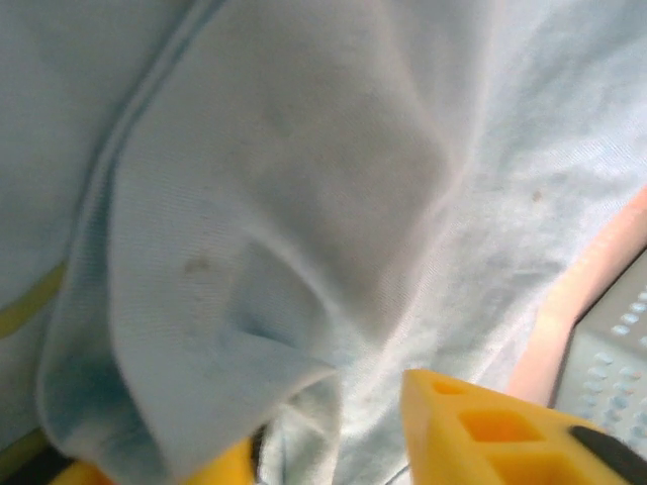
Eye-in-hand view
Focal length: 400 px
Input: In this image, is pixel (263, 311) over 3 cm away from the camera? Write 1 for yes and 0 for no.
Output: 1
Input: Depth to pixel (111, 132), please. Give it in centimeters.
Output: ~5.6 cm
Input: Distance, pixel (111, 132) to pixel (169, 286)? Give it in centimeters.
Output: ~2.6 cm
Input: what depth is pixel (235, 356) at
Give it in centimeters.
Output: ~7.4 cm
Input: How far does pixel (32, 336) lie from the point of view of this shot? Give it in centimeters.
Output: ~6.0 cm
